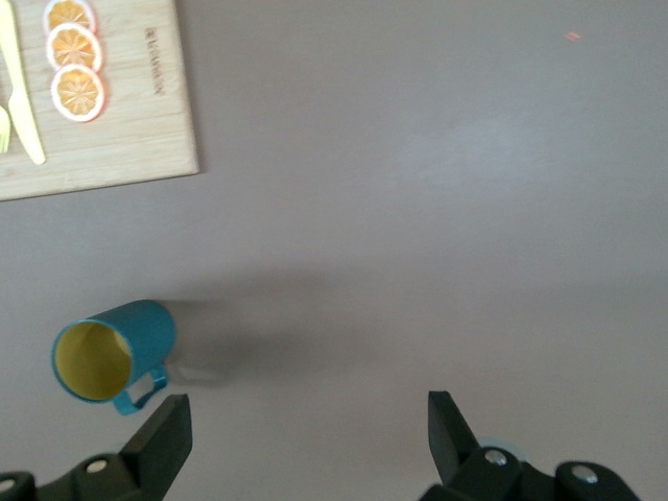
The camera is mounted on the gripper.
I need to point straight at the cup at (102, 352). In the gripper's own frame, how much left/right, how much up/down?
24.4 centimeters left; 8.2 centimeters down.
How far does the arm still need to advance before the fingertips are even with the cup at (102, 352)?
About 27.2 centimeters.
